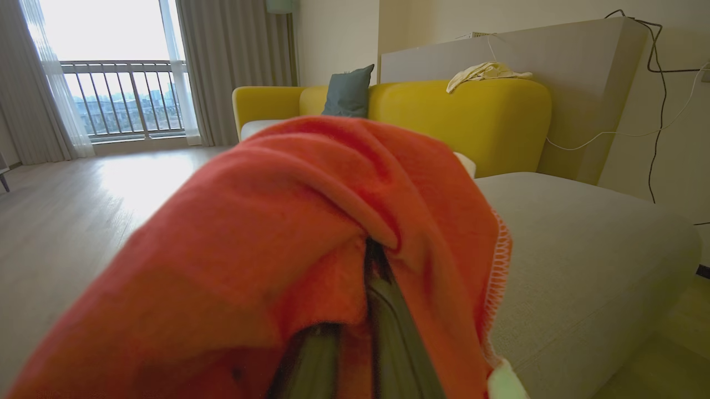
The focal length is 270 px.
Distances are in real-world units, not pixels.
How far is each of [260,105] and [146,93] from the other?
1.48 meters

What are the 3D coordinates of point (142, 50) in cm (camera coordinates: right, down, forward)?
(-228.2, -163.2, 288.3)

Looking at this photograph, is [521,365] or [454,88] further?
[454,88]

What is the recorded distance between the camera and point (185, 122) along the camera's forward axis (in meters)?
3.25

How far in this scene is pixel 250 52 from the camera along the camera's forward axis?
3.31m

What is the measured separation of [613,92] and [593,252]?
0.88 metres

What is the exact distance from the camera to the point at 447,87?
4.074 ft

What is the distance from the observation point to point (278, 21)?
3348 millimetres

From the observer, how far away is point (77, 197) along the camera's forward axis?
1744mm

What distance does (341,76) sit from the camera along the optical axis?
181.4 centimetres

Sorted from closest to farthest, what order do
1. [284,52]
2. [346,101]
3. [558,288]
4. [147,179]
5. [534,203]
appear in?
[558,288]
[534,203]
[346,101]
[147,179]
[284,52]

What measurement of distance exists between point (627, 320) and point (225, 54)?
387.8 cm

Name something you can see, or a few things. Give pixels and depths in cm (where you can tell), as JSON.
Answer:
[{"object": "cloth", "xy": [310, 250]}, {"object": "blue-grey cushion", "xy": [349, 91], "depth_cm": 172.2}]

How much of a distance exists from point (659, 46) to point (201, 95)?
12.239 feet

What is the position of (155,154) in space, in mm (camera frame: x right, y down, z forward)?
(-2123, -500, 2905)

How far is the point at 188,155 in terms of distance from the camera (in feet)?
9.34

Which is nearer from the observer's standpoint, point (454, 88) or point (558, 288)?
point (558, 288)

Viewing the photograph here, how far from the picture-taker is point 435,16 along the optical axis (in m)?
1.92
